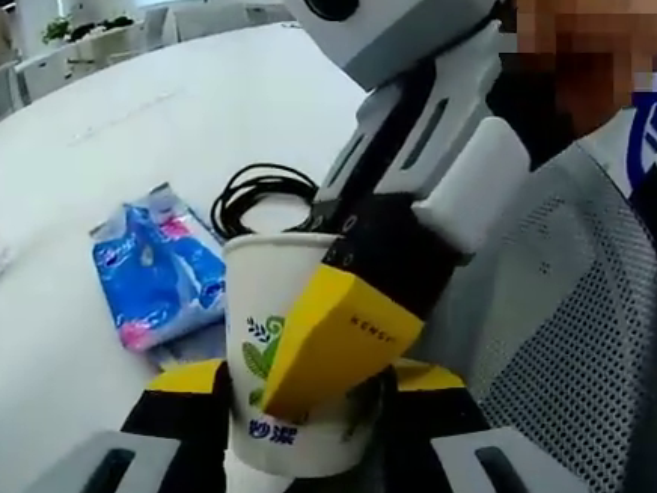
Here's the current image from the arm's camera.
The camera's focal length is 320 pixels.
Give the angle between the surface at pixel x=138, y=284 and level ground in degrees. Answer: 10°
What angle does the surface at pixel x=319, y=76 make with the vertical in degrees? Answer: 90°
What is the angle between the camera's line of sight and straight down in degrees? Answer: 44°
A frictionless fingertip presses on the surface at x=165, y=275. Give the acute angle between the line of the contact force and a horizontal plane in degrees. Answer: 56°
